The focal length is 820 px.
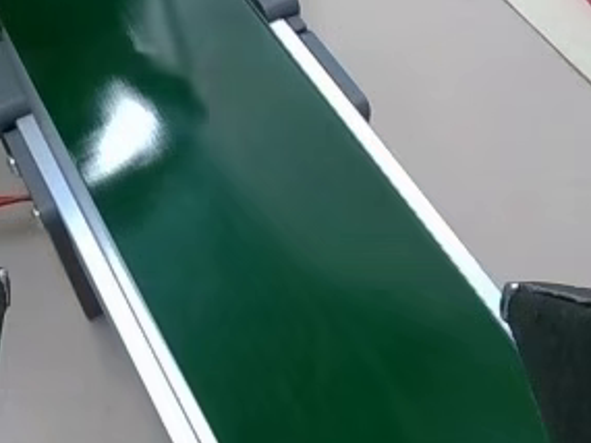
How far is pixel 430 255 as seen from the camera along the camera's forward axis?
23.3 cm

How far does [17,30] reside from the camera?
280 millimetres

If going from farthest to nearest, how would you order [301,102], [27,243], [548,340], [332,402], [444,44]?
[444,44], [27,243], [301,102], [332,402], [548,340]

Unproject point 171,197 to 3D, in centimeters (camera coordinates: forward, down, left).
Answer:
(24.1, -0.7, 3.7)

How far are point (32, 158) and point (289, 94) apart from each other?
0.084 meters

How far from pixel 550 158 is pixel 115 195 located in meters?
0.177

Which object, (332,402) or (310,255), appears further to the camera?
(310,255)

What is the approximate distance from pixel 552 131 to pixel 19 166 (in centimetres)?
20.8

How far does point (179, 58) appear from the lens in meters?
0.274

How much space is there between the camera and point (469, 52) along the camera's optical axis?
1.197ft

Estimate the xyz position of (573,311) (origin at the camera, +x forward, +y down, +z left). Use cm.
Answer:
(9.1, 1.0, -2.9)

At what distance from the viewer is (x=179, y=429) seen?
20.0cm

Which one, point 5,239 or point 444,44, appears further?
point 444,44

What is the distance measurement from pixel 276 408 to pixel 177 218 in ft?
0.211

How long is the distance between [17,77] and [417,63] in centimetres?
17.3

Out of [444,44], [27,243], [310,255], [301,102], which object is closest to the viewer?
[310,255]

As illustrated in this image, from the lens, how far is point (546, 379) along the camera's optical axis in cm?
9.8

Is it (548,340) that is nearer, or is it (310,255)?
(548,340)

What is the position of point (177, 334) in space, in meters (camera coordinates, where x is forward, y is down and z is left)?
(0.215, 0.030, 0.031)

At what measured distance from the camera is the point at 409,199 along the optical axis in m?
0.244

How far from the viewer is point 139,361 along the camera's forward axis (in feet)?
0.691

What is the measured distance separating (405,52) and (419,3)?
32 millimetres

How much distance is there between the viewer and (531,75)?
35.7 centimetres
